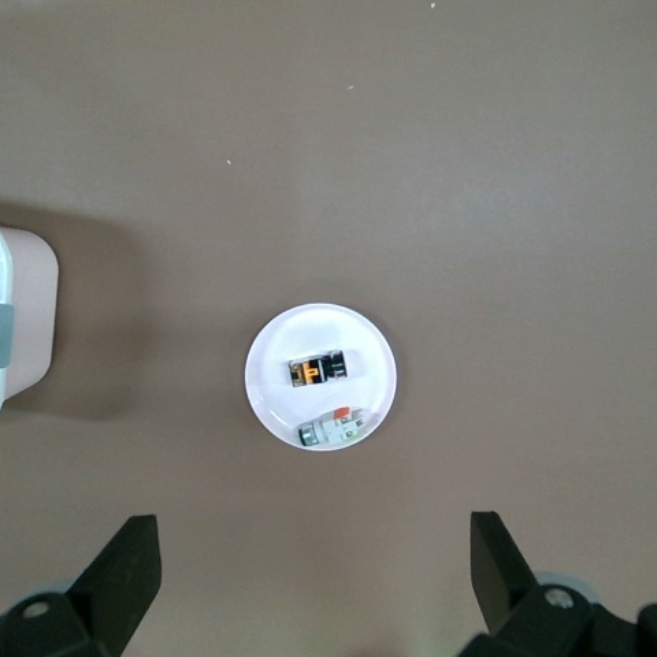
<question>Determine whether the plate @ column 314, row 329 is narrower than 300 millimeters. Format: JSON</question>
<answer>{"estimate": true}</answer>
